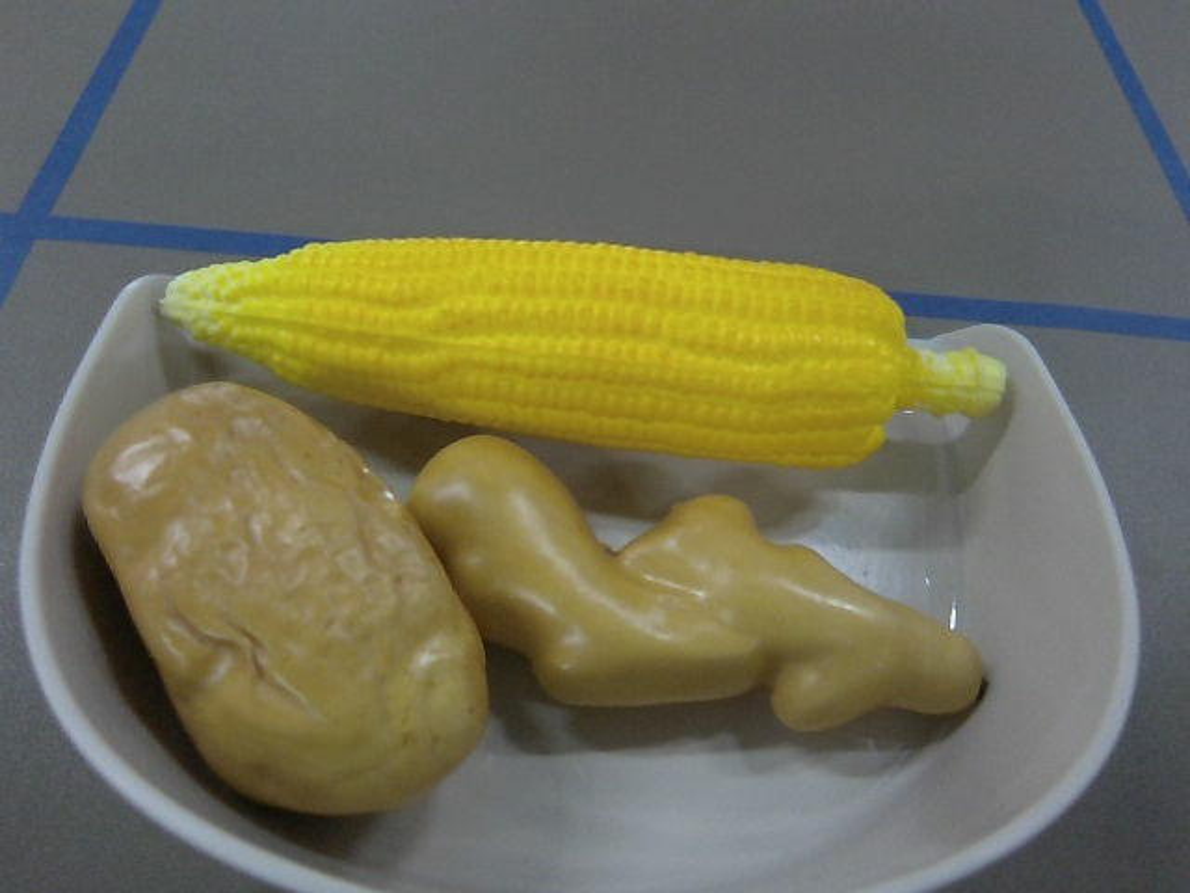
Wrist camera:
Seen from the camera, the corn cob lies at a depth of 19.1cm.
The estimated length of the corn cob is 19.8cm.
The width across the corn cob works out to 4.5cm.
